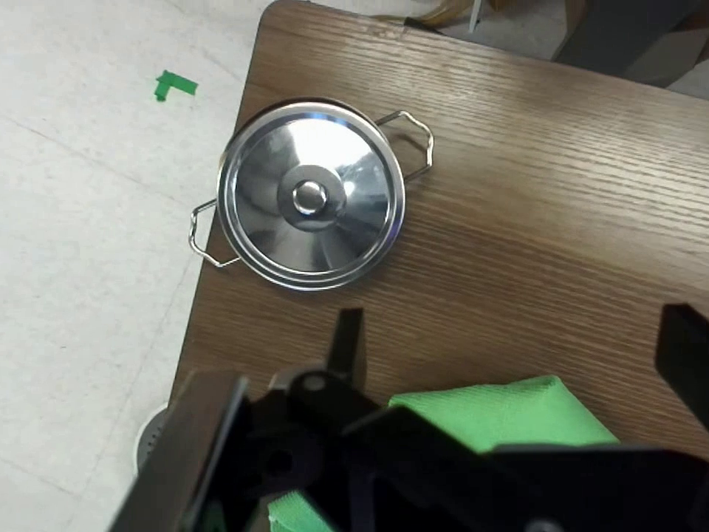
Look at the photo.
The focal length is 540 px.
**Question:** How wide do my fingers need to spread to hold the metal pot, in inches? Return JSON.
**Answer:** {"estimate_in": 4.2}

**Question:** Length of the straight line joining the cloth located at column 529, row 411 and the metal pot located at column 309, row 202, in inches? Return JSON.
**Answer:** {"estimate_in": 6.8}

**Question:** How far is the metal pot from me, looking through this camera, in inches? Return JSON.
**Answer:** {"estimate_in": 12.1}

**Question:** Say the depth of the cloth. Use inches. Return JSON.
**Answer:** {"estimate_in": 12.2}

